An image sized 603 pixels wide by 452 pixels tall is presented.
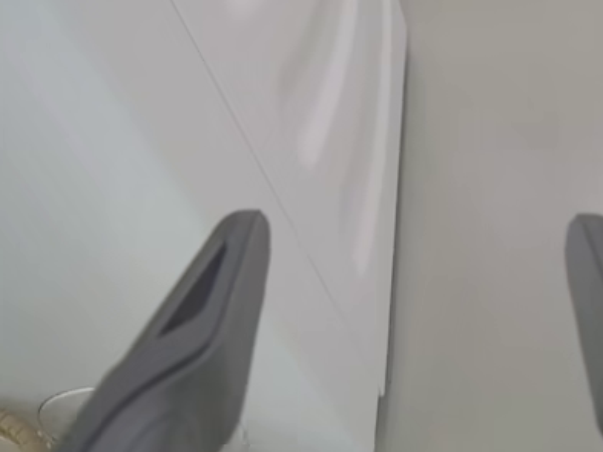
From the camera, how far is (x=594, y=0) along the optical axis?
2.239ft

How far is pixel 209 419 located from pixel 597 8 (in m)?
0.688

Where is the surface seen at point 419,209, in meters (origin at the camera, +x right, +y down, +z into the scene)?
(0.090, -0.013, 0.583)

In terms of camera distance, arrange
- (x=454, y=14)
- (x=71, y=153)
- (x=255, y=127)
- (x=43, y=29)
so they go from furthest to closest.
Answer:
(x=454, y=14) → (x=255, y=127) → (x=71, y=153) → (x=43, y=29)

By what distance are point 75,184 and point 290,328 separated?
0.116 m

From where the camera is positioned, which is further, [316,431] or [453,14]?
[453,14]

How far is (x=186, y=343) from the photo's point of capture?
85mm

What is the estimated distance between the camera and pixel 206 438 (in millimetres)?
89

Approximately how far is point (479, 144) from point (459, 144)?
1.7 centimetres

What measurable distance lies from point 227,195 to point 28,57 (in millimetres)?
92

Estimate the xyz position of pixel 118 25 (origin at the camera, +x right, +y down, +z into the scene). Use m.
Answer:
(-0.057, -0.063, 0.240)

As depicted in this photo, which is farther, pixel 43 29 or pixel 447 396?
pixel 447 396

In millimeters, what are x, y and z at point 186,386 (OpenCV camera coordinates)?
(-12, 17, 82)

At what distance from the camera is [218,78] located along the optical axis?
0.304m

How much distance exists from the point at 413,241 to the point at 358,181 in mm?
106

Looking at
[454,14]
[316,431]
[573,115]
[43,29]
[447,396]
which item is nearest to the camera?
[43,29]

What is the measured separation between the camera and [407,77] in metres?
0.700

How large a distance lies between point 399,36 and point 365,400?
391 millimetres

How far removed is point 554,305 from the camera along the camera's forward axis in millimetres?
482

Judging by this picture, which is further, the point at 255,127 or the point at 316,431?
the point at 316,431

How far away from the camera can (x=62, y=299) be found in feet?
1.090

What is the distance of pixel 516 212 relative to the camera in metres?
0.546

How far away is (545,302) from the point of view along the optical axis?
48.6 cm
